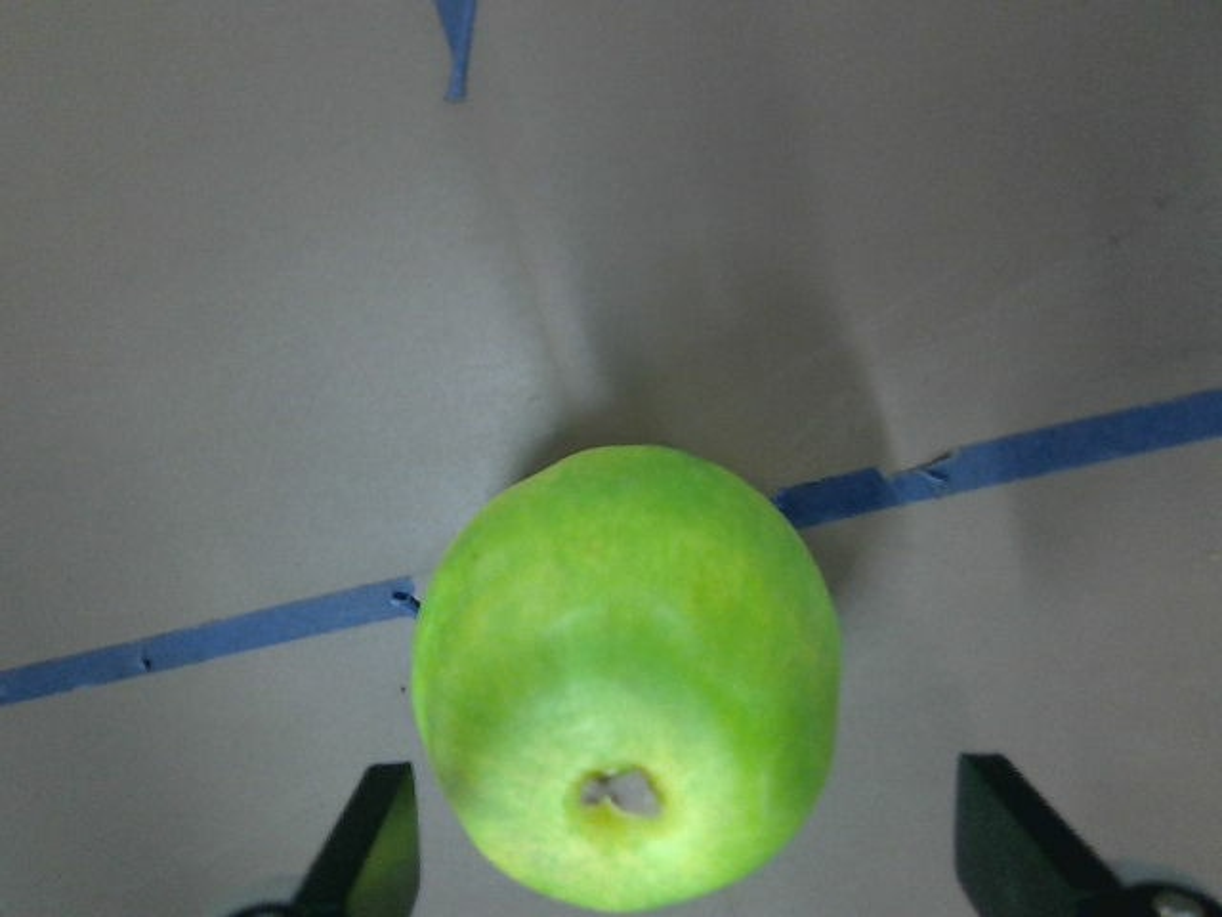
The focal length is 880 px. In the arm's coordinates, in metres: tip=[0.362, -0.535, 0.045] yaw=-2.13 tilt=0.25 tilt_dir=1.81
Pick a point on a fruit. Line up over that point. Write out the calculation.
Fruit: at (627, 667)
Where the gripper would land: (682, 784)
Error right in the picture ≈ -0.006 m
Error up in the picture ≈ 0.033 m
Picture right, in the arm's axes = (cos(yaw), sin(yaw)) = (cos(-2.13), sin(-2.13)) = (-0.531, -0.848)
Picture up, in the arm's axes = (-sin(yaw), cos(yaw)) = (0.848, -0.531)
Move = error right · picture right + error up · picture up = -0.006 · (-0.531, -0.848) + 0.033 · (0.848, -0.531) = (0.031, -0.012) m
New position = tip + move = (0.362, -0.535) + (0.031, -0.012) = (0.393, -0.547) m
Length of the move = √(0.031² + (-0.012)²) = 0.033 m
Lined up already (within 0.02 m)? 0.033 ≥ 0.02, so no
